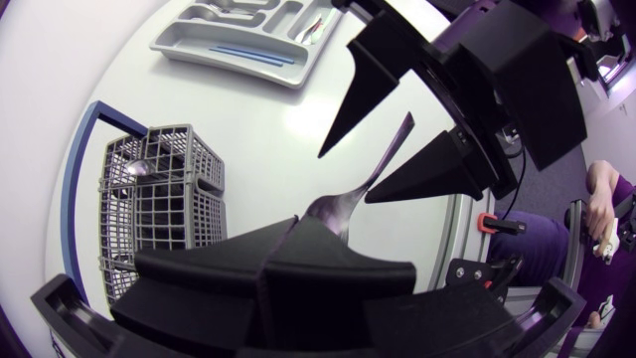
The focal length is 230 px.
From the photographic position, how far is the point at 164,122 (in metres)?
0.351

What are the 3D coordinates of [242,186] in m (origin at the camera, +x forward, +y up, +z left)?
(0.318, -0.035, 0.096)

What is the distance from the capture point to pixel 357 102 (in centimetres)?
10.9

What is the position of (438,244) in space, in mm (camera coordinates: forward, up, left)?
(291, -127, -201)

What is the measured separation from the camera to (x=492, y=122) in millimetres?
76

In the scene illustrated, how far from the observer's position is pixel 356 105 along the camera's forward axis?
11.0cm

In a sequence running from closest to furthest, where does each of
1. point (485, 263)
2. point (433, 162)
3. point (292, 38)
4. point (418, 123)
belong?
point (433, 162) → point (485, 263) → point (418, 123) → point (292, 38)

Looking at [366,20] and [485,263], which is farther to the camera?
[485,263]

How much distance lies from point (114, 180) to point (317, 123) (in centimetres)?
31.4

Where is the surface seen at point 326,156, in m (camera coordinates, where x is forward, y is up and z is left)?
(0.332, 0.008, -0.026)

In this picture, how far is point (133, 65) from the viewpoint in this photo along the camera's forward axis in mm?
406

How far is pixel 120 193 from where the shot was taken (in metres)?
0.193

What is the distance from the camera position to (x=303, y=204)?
31.1cm

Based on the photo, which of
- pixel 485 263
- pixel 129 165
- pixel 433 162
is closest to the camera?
pixel 433 162

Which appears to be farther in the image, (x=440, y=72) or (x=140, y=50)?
(x=140, y=50)

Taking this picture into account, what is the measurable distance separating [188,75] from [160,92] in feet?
0.230

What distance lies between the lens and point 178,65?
394 millimetres

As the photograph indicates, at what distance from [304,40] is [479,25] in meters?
0.390

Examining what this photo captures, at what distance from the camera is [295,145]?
1.107ft

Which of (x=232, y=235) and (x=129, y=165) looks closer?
(x=129, y=165)

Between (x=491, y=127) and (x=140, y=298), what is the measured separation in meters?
0.137

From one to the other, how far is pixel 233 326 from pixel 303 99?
0.356m
